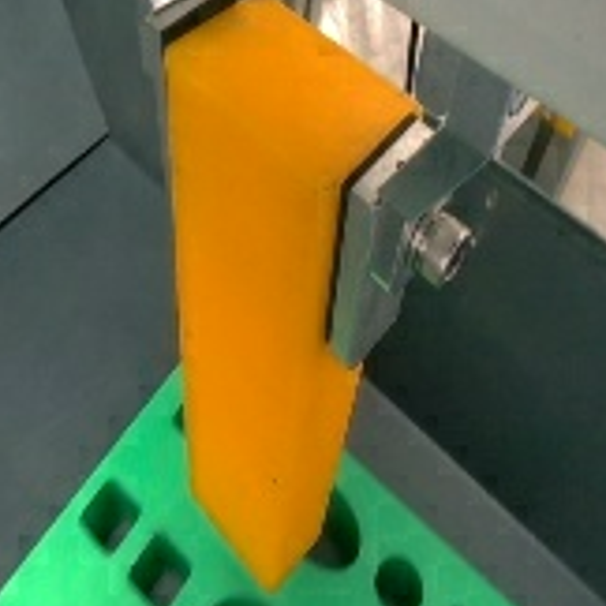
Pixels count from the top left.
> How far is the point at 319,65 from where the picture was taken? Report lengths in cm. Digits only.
13.2
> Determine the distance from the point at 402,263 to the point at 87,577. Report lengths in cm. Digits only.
26.1
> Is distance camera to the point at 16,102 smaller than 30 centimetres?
no
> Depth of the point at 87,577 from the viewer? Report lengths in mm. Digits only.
302
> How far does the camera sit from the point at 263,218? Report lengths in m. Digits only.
0.126
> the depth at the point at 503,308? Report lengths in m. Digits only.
0.364
